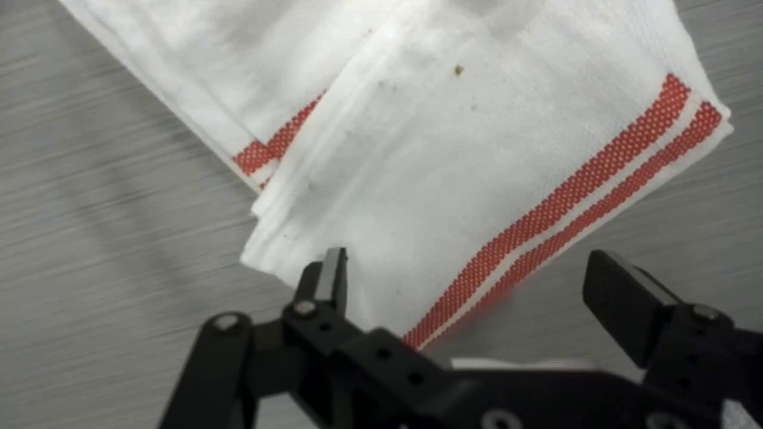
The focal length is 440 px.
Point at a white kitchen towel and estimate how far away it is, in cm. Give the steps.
Position in the image: (507, 117)
Edges: (381, 26), (544, 263)
Size in the image = sqrt((544 - 381)^2 + (263 - 26)^2) = 288 px
Real size ≈ 11.1 cm
Depth = focal length * real size / size in the image = 440 * 11.1 / 288 = 17.0 cm
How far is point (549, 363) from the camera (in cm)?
21.6
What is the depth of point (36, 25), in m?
0.15
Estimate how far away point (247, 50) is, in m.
0.15
